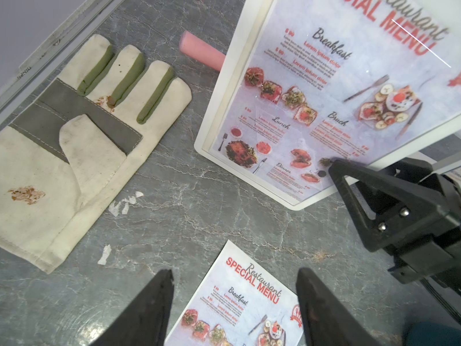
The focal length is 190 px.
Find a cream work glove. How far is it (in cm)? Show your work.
Location: (66, 156)
Endpoints: (23, 112), (120, 190)
Size in pixels = sqrt((120 - 23)**2 + (190 - 112)**2) = 124 px
Actual size ~ 13.4 cm
Distance = focal length * actual size / size in pixels = 190 * 13.4 / 124 = 20.5 cm
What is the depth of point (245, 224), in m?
0.261
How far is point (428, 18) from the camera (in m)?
0.105
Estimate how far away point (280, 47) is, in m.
0.139
